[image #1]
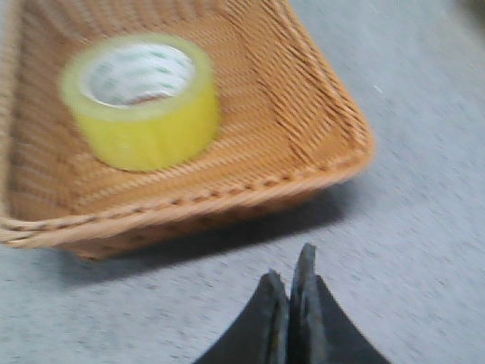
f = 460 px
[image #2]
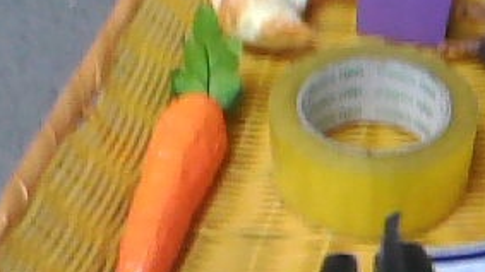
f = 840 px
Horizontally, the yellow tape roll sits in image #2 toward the right.
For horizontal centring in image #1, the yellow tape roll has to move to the right.
